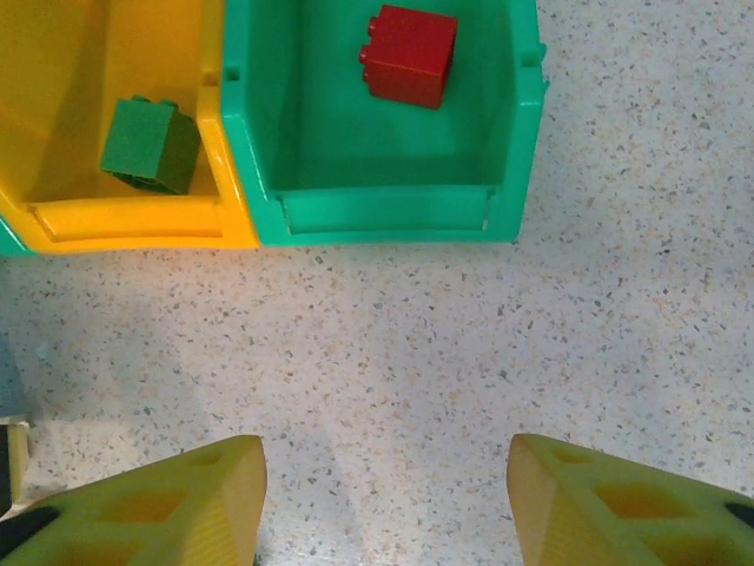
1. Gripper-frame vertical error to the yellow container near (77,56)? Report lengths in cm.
7.5 cm up.
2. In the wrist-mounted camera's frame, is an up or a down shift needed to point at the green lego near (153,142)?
Up.
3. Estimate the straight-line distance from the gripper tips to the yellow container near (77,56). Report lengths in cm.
Roughly 28.3 cm.
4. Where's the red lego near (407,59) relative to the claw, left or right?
Right.
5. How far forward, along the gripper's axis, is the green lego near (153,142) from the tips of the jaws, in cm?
Roughly 16.8 cm.
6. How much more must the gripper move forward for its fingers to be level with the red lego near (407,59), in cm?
Roughly 17.6 cm.
